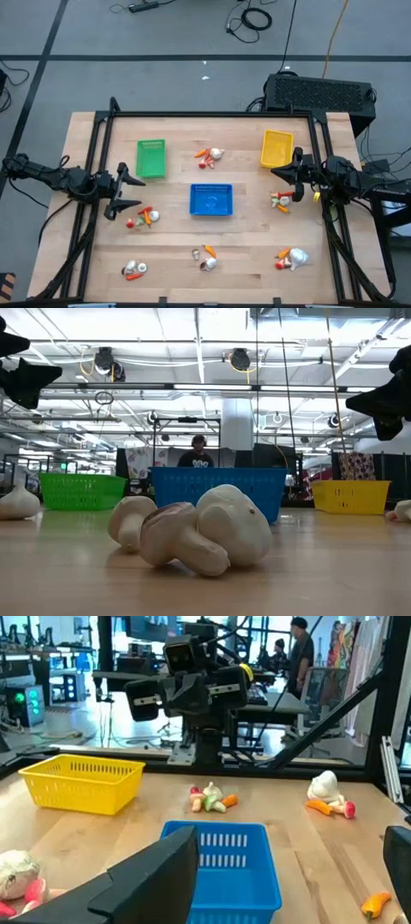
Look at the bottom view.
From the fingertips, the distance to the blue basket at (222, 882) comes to 311 mm.
